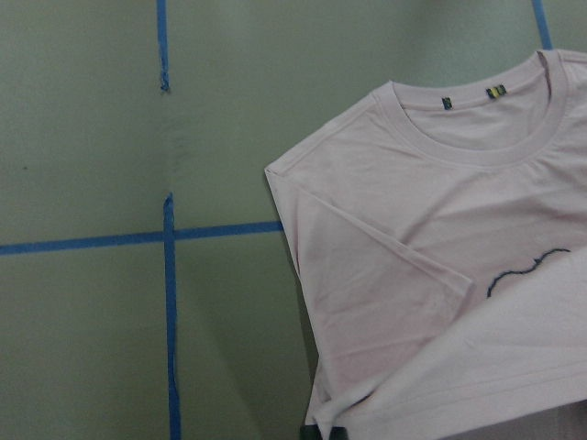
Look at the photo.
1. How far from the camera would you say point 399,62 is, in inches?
17.2 inches.
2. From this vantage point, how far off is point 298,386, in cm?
38.3 centimeters.
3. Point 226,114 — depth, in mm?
434 millimeters.
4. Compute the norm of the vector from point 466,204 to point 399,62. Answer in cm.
16.1 centimeters.
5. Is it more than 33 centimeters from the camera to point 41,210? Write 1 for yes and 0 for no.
1
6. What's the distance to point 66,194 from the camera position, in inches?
16.7 inches.
